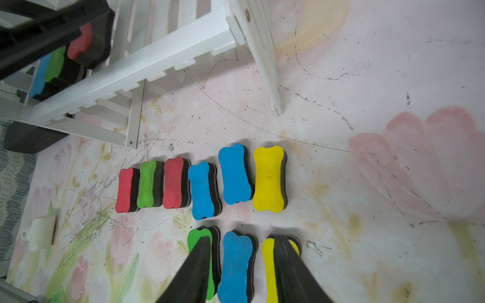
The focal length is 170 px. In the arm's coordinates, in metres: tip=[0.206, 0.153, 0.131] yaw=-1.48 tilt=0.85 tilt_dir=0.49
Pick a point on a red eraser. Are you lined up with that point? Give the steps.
Red eraser: at (130, 174)
Spot straight below the gripper: (281, 224)
Offset right in the image ≈ -0.253 m
Offset up in the image ≈ 0.066 m
Image right, in the arm's axes = (cos(yaw), sin(yaw)) = (cos(-1.48), sin(-1.48)) = (0.091, -0.996)
Image up, in the arm's axes = (-sin(yaw), cos(yaw)) = (0.996, 0.091)
Move = offset right × image right + offset up × image up = -0.253 × (0.091, -0.996) + 0.066 × (0.996, 0.091) = (0.043, 0.258) m
New position = tip + move = (0.206, 0.153) + (0.043, 0.258) = (0.249, 0.411) m
Length of the move = √(0.043² + 0.258²) = 0.262 m
Lined up (within 0.02 m)? 0.262 ≥ 0.02, so no
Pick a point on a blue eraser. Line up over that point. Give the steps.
Blue eraser: at (235, 155)
Spot straight below the gripper: (281, 224)
Offset right in the image ≈ -0.052 m
Offset up in the image ≈ 0.079 m
Image right, in the arm's axes = (cos(yaw), sin(yaw)) = (cos(-1.48), sin(-1.48)) = (0.091, -0.996)
Image up, in the arm's axes = (-sin(yaw), cos(yaw)) = (0.996, 0.091)
Move = offset right × image right + offset up × image up = -0.052 × (0.091, -0.996) + 0.079 × (0.996, 0.091) = (0.074, 0.059) m
New position = tip + move = (0.206, 0.153) + (0.074, 0.059) = (0.280, 0.212) m
Length of the move = √(0.074² + 0.059²) = 0.095 m
Already lined up (within 0.02 m)? 0.095 ≥ 0.02, so no
